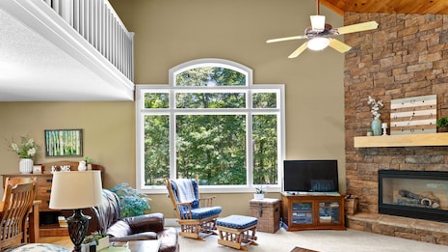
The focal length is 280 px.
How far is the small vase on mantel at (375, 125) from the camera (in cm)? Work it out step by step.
Edges: (376, 116), (376, 136)
Actual size ≈ 33.0 cm
Apparent size = 136 - 116 = 20 px
Depth = focal length · actual size / apparent size = 280 · 33.0 / 20 = 462.0 cm
